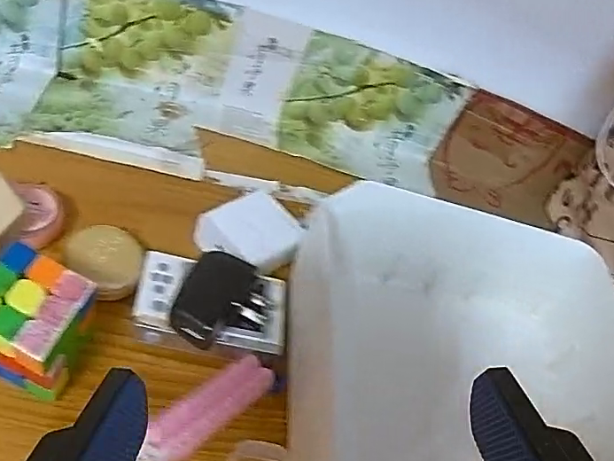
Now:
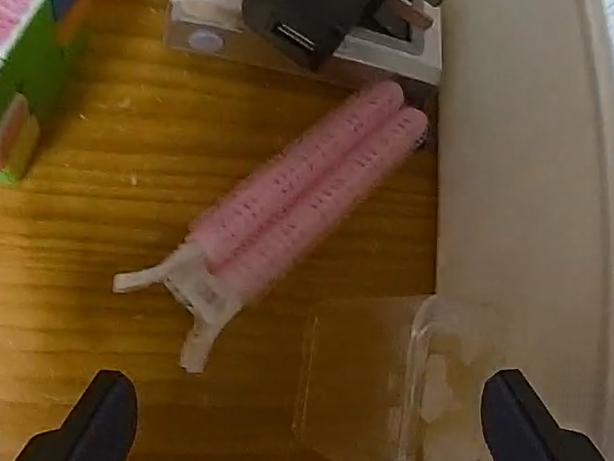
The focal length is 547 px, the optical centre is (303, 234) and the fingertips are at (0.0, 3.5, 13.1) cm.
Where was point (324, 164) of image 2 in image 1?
[212, 397]
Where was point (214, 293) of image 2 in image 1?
[155, 457]
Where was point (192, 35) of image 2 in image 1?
[146, 333]
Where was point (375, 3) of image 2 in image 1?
[237, 314]
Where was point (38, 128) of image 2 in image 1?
[68, 375]
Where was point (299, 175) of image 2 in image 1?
[199, 403]
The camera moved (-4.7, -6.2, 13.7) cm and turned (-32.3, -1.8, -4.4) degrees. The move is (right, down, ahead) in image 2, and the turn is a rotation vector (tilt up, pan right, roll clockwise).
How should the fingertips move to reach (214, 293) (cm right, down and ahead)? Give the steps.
Match in image 1: (155, 457)
Lens distortion: too large to triangulate
Estimated depth ≈ 13.8 cm
Right of the camera = (x - centre x) · depth / focal length = (214 - 303) · 13.8 / 547 = -2.2 cm
Down from the camera = (y - centre y) · depth / focal length = (293 - 234) · 13.8 / 547 = 1.5 cm
From the fingertips = (right, down, depth) - fingertips = (-2.2, 1.5, 13.8) - (0.0, 3.5, 13.1) = (-2.2, -2.0, 0.7) cm
Between the fingers? maybe
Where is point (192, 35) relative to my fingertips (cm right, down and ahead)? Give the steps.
Match in image 1: (146, 333)
Lens distortion: too large to triangulate
Estimated depth ≈ 14.9 cm
Right of the camera ≈ -3.2 cm
Down from the camera ≈ -5.8 cm
From the fingertips = (right, down, depth) - fingertips = (-3.2, -5.8, 14.9) - (0.0, 3.5, 13.1) = (-3.2, -9.3, 1.8) cm
Between the fingers? no
